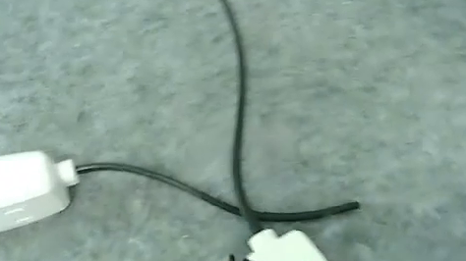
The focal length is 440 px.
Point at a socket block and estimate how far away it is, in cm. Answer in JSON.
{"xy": [15, 191], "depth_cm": 17.5}
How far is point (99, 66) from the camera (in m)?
0.23
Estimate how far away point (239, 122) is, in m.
0.22
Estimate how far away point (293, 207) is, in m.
0.21
